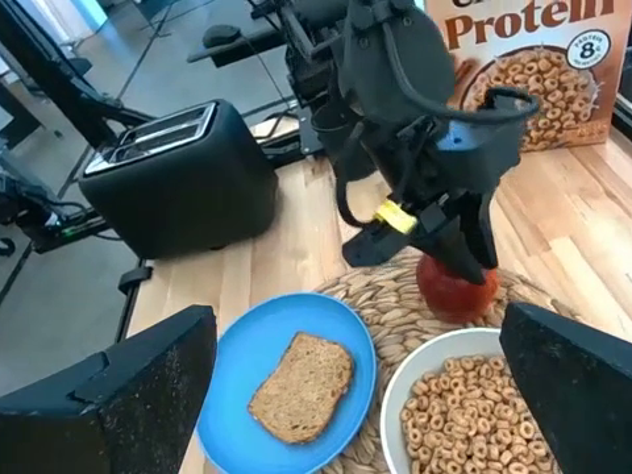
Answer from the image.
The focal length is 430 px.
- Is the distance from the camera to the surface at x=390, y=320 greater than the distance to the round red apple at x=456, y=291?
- Yes
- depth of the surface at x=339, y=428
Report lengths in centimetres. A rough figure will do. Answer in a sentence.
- The range from the camera to the surface at x=339, y=428 is 39 centimetres.
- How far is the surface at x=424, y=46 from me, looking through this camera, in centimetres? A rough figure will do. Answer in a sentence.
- In camera coordinates, the surface at x=424, y=46 has a depth of 25 centimetres.
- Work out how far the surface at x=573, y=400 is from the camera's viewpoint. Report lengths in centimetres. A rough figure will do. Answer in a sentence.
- The surface at x=573, y=400 sits 8 centimetres from the camera.
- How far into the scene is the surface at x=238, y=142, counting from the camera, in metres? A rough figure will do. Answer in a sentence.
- From the viewpoint of this photo, the surface at x=238, y=142 is 0.59 metres away.
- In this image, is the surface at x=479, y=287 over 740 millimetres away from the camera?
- No
